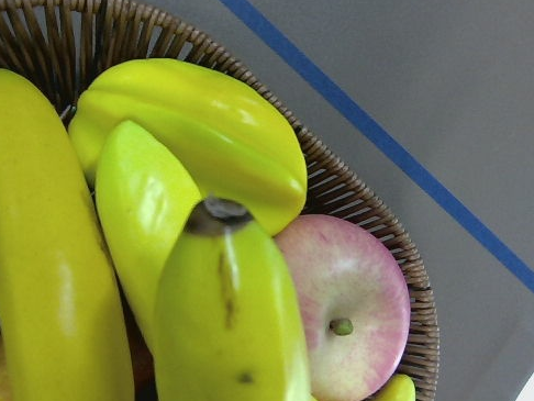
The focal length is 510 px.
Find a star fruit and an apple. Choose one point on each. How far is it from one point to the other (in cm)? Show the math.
Star fruit: at (190, 133), depth ~ 19.6 cm
Apple: at (347, 308), depth ~ 20.5 cm
Gap in the image plane ~ 9.4 cm
Depth gap = 20.5 - 19.6 = 0.9 cm
Straight-line distance = sqrt(gap in the image plane**2 + depth gap**2) = sqrt(9.4**2 + 0.9**2) = 9.4 cm
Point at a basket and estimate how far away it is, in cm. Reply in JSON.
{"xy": [123, 17], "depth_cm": 21.9}
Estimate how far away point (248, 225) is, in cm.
10.1
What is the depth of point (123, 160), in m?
0.172
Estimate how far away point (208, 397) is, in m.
0.096
